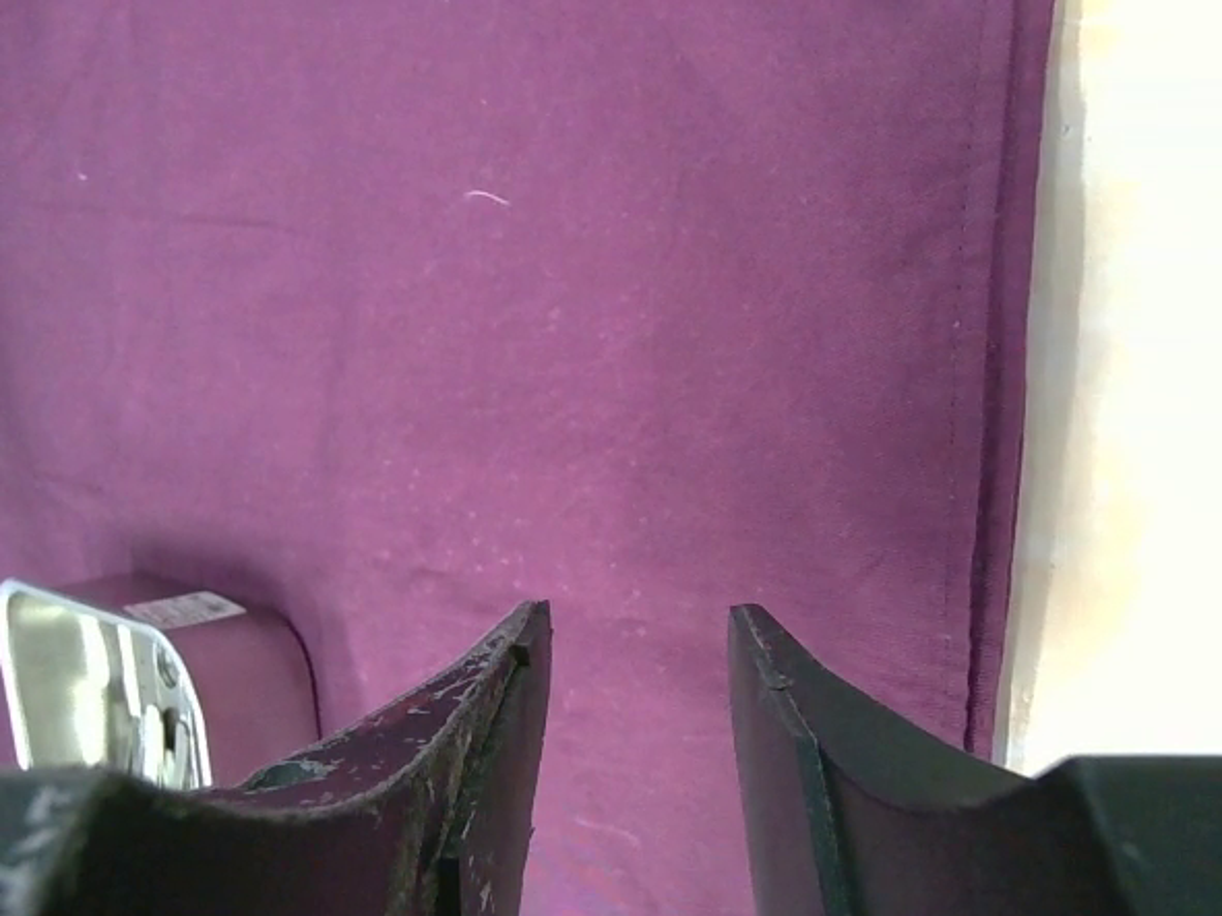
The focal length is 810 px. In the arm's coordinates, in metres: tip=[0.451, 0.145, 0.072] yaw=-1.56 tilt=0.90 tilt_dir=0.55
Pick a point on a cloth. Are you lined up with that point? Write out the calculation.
Cloth: pixel (420, 315)
Where the gripper would land if it went straight down: (754, 568)
Error right in the picture ≈ -0.105 m
Error up in the picture ≈ 0.062 m
Picture right, in the arm's axes = (cos(yaw), sin(yaw)) = (cos(-1.56), sin(-1.56)) = (0.011, -1.000)
Picture up, in the arm's axes = (-sin(yaw), cos(yaw)) = (1.000, 0.011)
Move = error right × picture right + error up × picture up = -0.105 × (0.011, -1.000) + 0.062 × (1.000, 0.011) = (0.061, 0.106) m
Goal = tip + move = (0.451, 0.145) + (0.061, 0.106) = (0.512, 0.251) m
Length of the move = √(0.061² + 0.106²) = 0.122 m
Lined up (within 0.02 m)? 0.122 ≥ 0.02, so no
